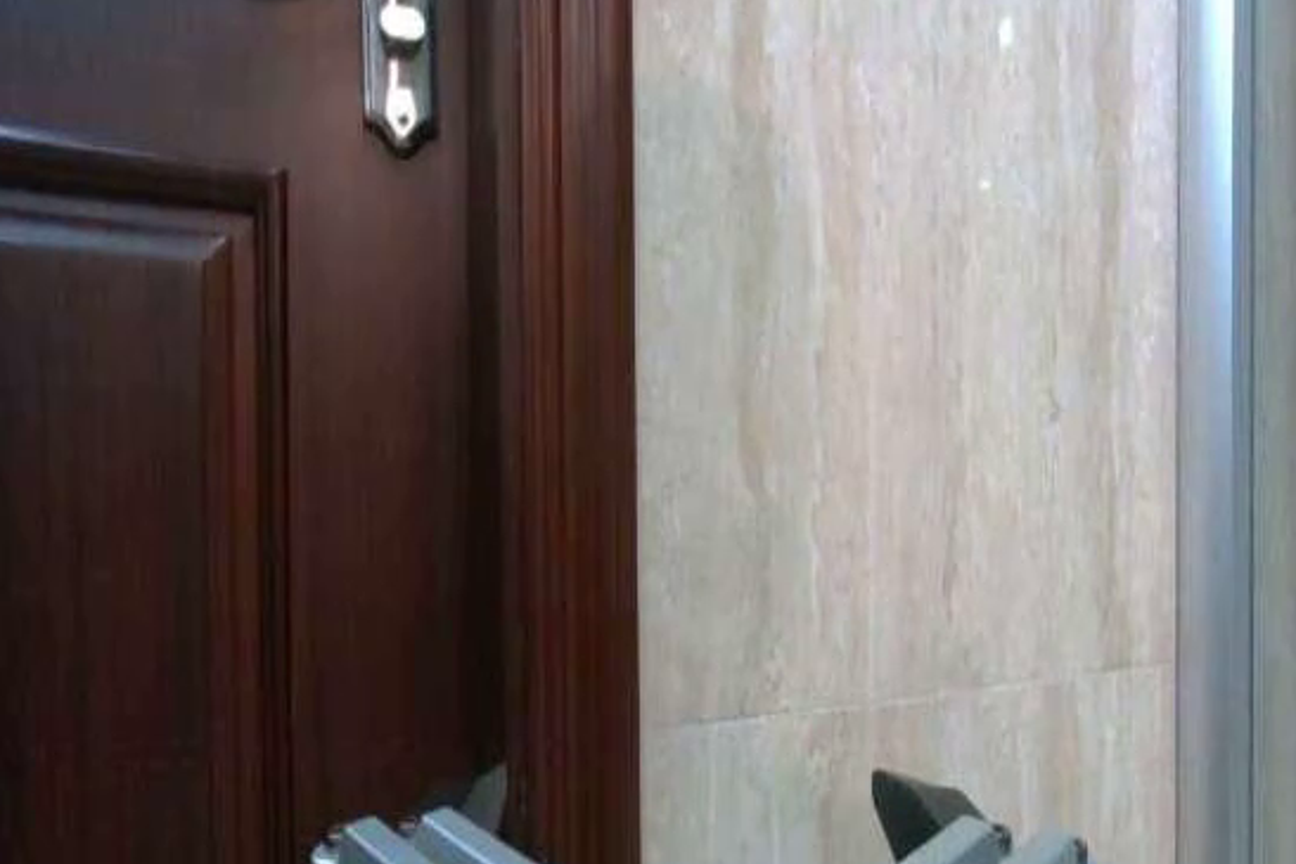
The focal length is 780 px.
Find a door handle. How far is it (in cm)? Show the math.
Position in the image: (396, 81)
Opposite edges: (363, 56), (434, 56)
Apparent size = 434 − 363 = 71 px
Real size ≈ 4.5 cm
Distance = focal length × real size / apparent size = 780 × 4.5 / 71 = 49.4 cm
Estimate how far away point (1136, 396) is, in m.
0.63
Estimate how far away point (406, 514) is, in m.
0.52
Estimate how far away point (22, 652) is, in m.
0.45
